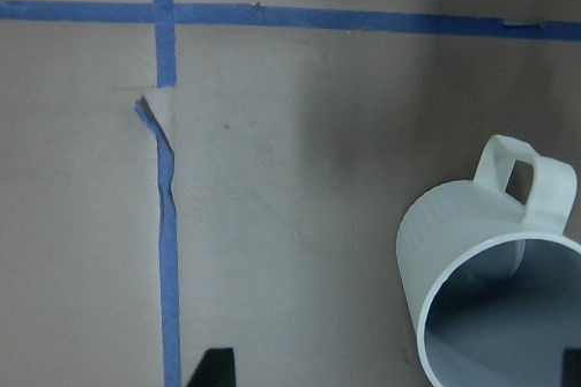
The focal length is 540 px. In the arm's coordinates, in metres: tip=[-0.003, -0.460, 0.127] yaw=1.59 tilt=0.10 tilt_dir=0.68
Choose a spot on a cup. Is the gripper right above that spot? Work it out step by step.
Cup: at (505, 294)
Spot straight below the gripper: (361, 222)
Error right in the image ≈ 0.081 m
Error up in the image ≈ -0.043 m
Image right, in the arm's axes = (cos(yaw), sin(yaw)) = (cos(1.59), sin(1.59)) = (-0.019, 1.000)
Image up, in the arm's axes = (-sin(yaw), cos(yaw)) = (-1.000, -0.019)
Move = error right × image right + error up × image up = 0.081 × (-0.019, 1.000) + (-0.043) × (-1.000, -0.019) = (0.041, 0.082) m
New position = tip + move = (-0.003, -0.460) + (0.041, 0.082) = (0.038, -0.378) m
Length of the move = √(0.041² + 0.082²) = 0.092 m
Lined up (within 0.02 m)? 0.092 ≥ 0.02, so no
